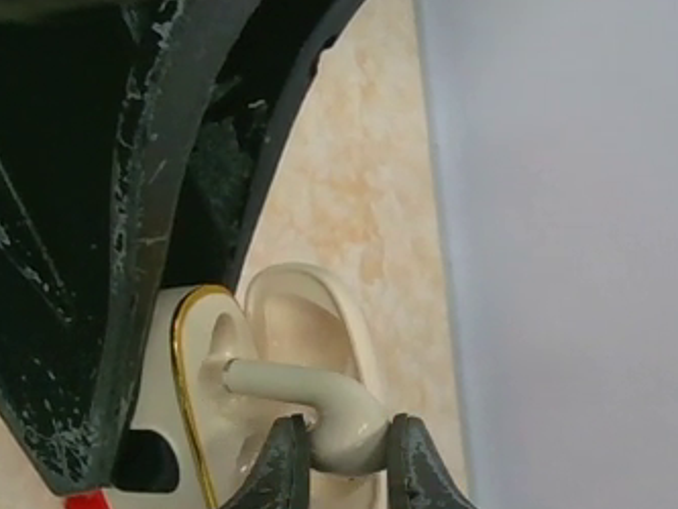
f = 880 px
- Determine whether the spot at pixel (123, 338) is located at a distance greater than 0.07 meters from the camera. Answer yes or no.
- yes
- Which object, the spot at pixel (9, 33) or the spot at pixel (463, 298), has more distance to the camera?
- the spot at pixel (463, 298)
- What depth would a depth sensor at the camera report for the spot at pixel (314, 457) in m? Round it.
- 0.13 meters
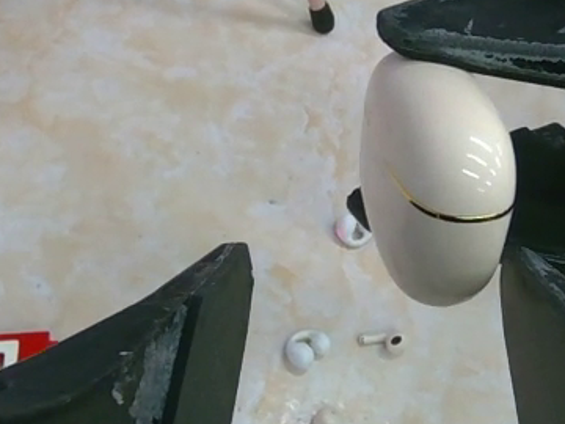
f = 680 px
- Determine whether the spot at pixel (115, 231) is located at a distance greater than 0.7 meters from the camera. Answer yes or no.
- no
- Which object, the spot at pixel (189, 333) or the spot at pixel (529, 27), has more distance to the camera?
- the spot at pixel (529, 27)
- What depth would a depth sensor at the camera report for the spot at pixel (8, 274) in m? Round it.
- 0.43 meters
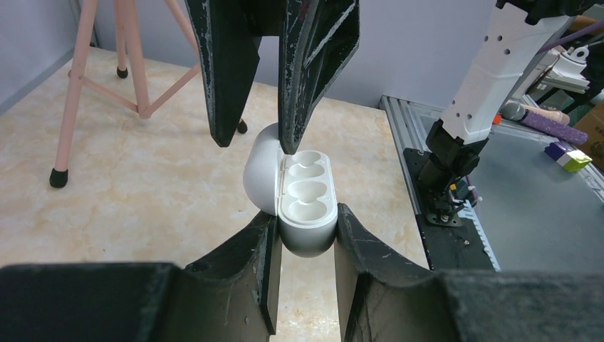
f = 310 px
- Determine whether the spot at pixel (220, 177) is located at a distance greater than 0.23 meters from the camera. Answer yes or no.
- yes
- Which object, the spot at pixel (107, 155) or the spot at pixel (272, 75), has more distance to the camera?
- the spot at pixel (272, 75)
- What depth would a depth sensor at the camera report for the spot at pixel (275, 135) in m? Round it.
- 0.13 meters
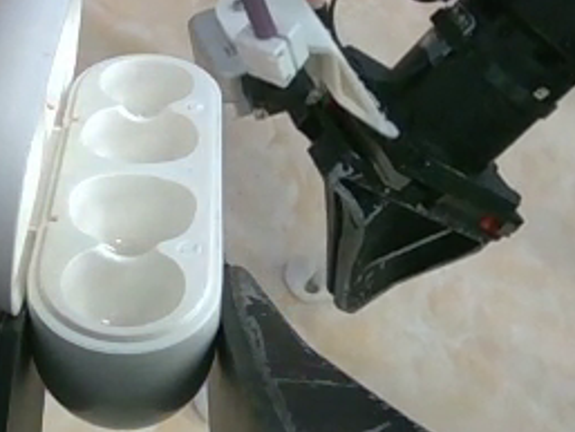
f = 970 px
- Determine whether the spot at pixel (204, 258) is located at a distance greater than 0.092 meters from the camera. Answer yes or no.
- yes
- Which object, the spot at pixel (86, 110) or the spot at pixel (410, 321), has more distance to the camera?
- the spot at pixel (410, 321)
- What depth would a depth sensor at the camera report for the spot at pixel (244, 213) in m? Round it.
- 0.54 meters
